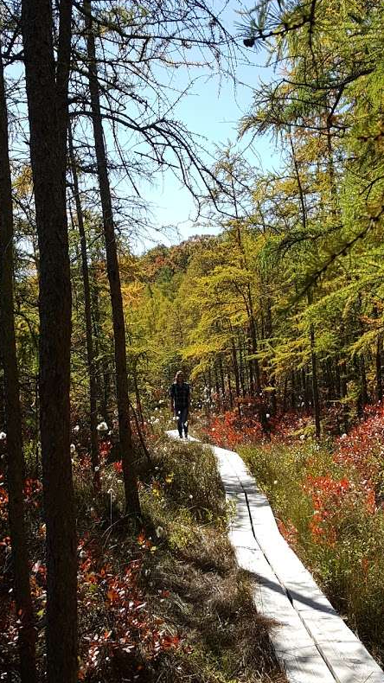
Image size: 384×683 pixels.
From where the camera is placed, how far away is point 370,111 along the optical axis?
115 inches

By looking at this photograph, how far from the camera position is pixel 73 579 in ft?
11.3

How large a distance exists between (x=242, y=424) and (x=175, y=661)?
64.1 feet

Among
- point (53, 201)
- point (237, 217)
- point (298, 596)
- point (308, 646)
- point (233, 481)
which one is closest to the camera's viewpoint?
point (53, 201)

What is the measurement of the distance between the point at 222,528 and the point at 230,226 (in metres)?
7.17

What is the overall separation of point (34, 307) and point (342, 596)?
457 centimetres

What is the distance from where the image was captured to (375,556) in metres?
7.93

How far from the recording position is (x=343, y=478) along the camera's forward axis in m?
11.2

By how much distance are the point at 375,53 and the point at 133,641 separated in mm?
4741

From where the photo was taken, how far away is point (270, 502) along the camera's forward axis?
12.0m

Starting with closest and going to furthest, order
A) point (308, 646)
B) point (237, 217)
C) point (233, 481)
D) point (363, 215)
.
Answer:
point (363, 215) < point (237, 217) < point (308, 646) < point (233, 481)

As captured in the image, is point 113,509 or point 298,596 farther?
point 113,509

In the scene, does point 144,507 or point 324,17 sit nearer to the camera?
point 324,17

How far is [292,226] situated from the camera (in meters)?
4.98

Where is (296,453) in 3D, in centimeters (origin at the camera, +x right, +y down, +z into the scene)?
(236, 258, 1574)

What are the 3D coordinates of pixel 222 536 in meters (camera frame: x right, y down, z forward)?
(0.46, 2.93, 10.22)

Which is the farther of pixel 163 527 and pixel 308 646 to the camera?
pixel 163 527

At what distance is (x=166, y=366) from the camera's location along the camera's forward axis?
48.8 metres

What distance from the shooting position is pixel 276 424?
22.6 metres

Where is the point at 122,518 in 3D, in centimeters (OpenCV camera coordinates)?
(-108, 274, 1052)

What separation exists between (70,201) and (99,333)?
218 inches

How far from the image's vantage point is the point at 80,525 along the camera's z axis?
9.78m

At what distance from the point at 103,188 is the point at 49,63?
7.60m
